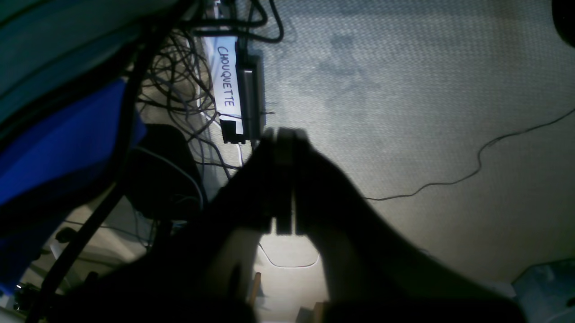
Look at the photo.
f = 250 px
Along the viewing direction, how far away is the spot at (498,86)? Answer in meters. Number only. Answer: 0.481
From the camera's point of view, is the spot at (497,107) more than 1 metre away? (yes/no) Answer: No
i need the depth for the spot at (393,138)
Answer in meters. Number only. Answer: 0.567
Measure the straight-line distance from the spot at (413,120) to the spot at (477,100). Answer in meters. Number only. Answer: 0.125
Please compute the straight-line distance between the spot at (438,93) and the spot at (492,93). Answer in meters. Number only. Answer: 0.108
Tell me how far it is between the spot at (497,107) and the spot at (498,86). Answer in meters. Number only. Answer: 0.051
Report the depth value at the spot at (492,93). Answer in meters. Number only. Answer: 0.491
